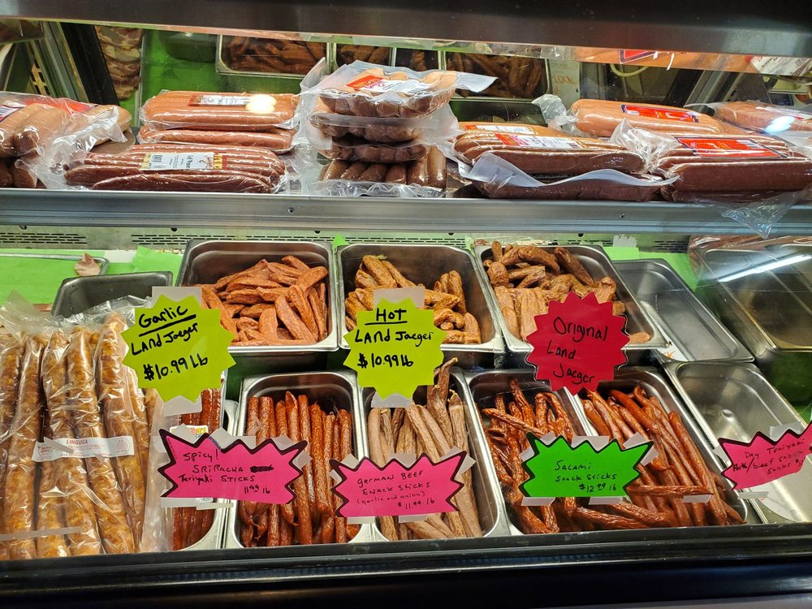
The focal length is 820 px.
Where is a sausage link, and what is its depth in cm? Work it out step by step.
Position in the image: (120, 416)
Endpoints: (107, 317), (136, 548)
Size in pixels = sqrt((136 - 107)^2 + (548 - 317)^2) = 233 px
True size: about 28.9 cm
Distance from the camera = focal length * true size / size in pixels = 820 * 28.9 / 233 = 101.7 cm
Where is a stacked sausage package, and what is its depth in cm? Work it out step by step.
Position in the image: (549, 165)
Endpoints: (453, 150), (661, 181)
Size in pixels = sqrt((661 - 453)^2 + (181 - 150)^2) = 210 px
True size: about 28.4 cm
Distance from the camera = focal length * true size / size in pixels = 820 * 28.4 / 210 = 110.9 cm
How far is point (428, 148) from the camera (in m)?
1.206
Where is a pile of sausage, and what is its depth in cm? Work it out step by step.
Position in the image: (180, 179)
Endpoints: (65, 171), (284, 168)
Size in pixels = sqrt((284 - 65)^2 + (171 - 168)^2) = 219 px
True size: about 28.1 cm
Distance from the camera = focal length * true size / size in pixels = 820 * 28.1 / 219 = 105.2 cm
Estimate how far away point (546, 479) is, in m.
0.987
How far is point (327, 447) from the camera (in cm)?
114.3
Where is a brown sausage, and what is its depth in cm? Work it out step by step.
Position in the image: (68, 467)
Endpoints: (52, 335), (84, 555)
Size in pixels = sqrt((84 - 52)^2 + (555 - 335)^2) = 222 px
True size: about 26.2 cm
Distance from the camera = focal length * true size / size in pixels = 820 * 26.2 / 222 = 96.8 cm
